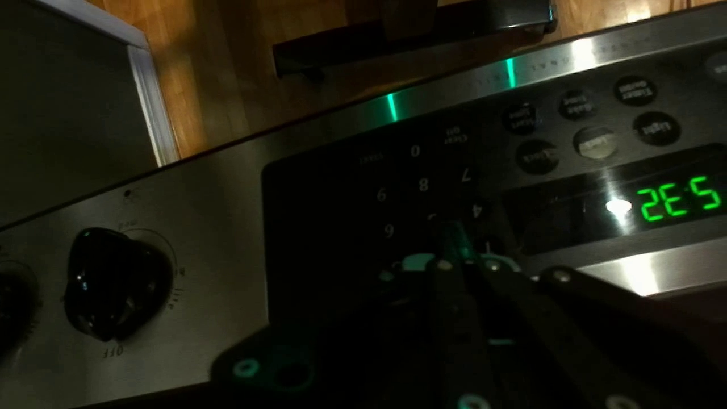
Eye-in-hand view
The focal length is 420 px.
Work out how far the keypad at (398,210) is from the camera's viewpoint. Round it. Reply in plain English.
About 19 cm from the camera.
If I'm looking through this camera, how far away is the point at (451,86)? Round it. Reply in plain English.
Depth: 21 cm.
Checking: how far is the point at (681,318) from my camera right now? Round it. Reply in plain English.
Roughly 10 cm.
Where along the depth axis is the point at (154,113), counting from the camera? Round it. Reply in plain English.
Looks like 109 cm.
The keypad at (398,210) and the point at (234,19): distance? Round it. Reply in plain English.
It comes to 109 cm.
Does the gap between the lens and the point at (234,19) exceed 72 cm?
Yep
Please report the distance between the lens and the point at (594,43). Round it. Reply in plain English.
Roughly 20 cm.
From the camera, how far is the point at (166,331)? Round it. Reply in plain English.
19 cm or so.
